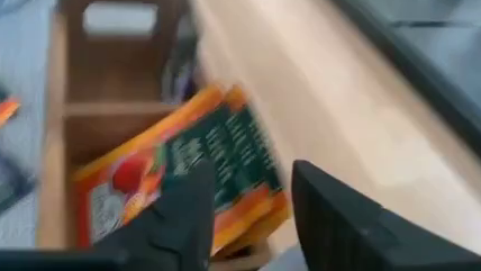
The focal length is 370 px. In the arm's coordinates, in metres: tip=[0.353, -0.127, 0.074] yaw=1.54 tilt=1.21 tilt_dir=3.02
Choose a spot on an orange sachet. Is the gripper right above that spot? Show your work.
Orange sachet: at (237, 152)
Going straight down, the gripper lands at: (228, 231)
Error right in the picture ≈ 0.001 m
Error up in the picture ≈ 0.027 m
Picture right, in the arm's axes = (cos(yaw), sin(yaw)) = (cos(1.54), sin(1.54)) = (0.031, 1.000)
Picture up, in the arm's axes = (-sin(yaw), cos(yaw)) = (-1.000, 0.031)
Move = error right * picture right + error up * picture up = 0.001 * (0.031, 1.000) + 0.027 * (-1.000, 0.031) = (-0.027, 0.002) m
New position = tip + move = (0.353, -0.127) + (-0.027, 0.002) = (0.326, -0.125) m
Length of the move = sqrt((-0.027)^2 + 0.002^2) = 0.027 m
Lined up (within 0.02 m)? 0.027 >= 0.02, so no
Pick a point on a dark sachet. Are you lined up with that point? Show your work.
Dark sachet: at (182, 47)
Going straight down, the gripper lands at: (228, 231)
Error right in the picture ≈ -0.023 m
Error up in the picture ≈ 0.102 m
Picture right, in the arm's axes = (cos(yaw), sin(yaw)) = (cos(1.54), sin(1.54)) = (0.031, 1.000)
Picture up, in the arm's axes = (-sin(yaw), cos(yaw)) = (-1.000, 0.031)
Move = error right * picture right + error up * picture up = -0.023 * (0.031, 1.000) + 0.102 * (-1.000, 0.031) = (-0.103, -0.020) m
New position = tip + move = (0.353, -0.127) + (-0.103, -0.020) = (0.250, -0.147) m
Length of the move = sqrt((-0.103)^2 + (-0.020)^2) = 0.105 m
Lined up (within 0.02 m)? 0.105 >= 0.02, so no
